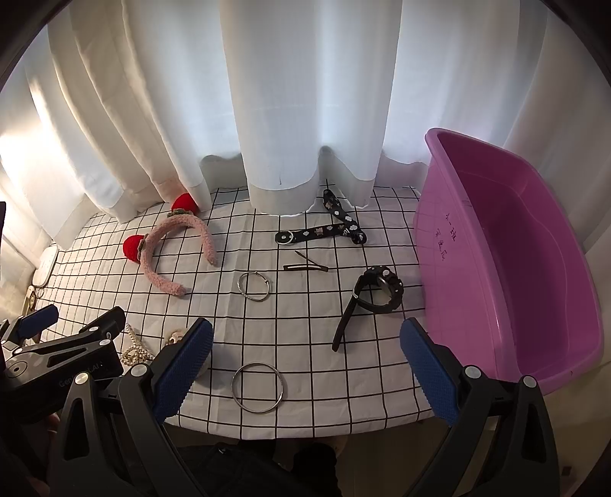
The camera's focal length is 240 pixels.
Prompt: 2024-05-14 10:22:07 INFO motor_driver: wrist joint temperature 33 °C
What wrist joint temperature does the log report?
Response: 33 °C

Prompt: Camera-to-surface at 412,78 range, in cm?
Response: 25.8 centimetres, roughly.

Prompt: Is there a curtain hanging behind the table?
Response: Yes, a pale curtain hangs behind it.

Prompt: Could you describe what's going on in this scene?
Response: A gripper with blue pads reaches over a table covered in a white cloth with a dark grid pattern. Accessories such as a fuzzy pink headband, metal rings and black studded straps are spread out on it. A large pinkish-purple plastic tub stands on its side at the right, and white curtains hang behind.

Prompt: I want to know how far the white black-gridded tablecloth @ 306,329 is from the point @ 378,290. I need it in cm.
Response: 12.6 centimetres or so.

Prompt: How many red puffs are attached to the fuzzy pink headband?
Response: Two

